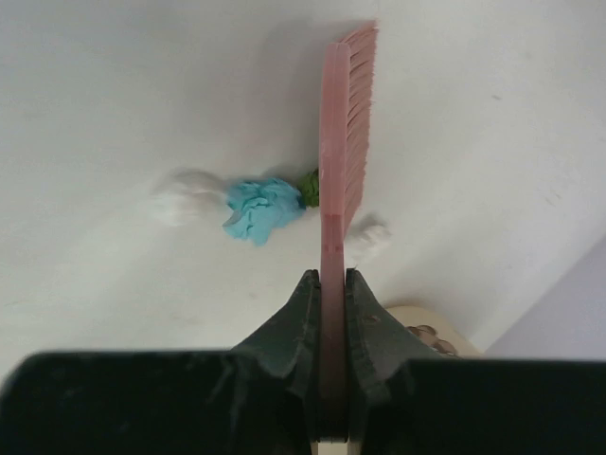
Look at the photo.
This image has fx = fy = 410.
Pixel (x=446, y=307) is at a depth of 0.431 m.
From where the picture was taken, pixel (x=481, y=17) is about 0.228 m away.
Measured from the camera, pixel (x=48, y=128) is 0.170 m away.
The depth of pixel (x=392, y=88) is 0.230 m.
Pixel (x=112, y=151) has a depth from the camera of 0.185 m.
